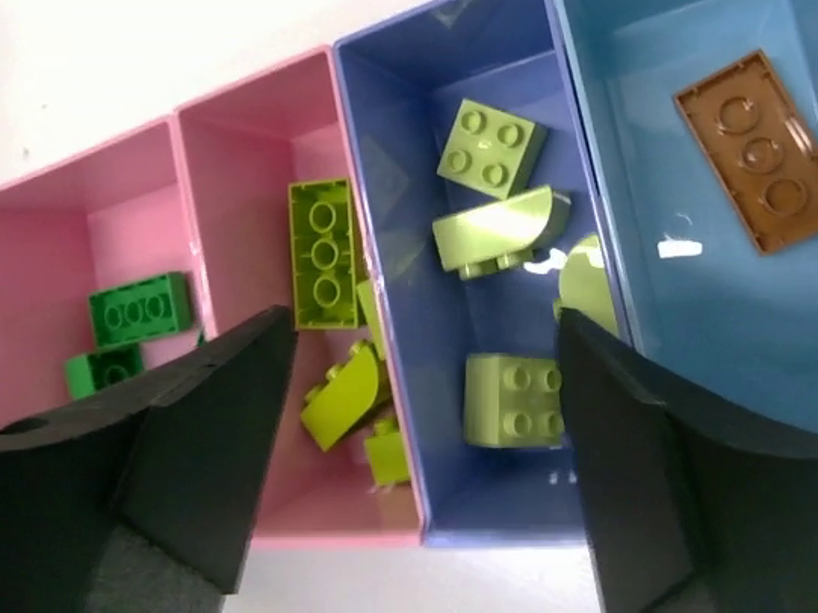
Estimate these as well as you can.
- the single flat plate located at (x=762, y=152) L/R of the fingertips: Right
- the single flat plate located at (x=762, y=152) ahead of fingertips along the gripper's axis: 7.2 cm
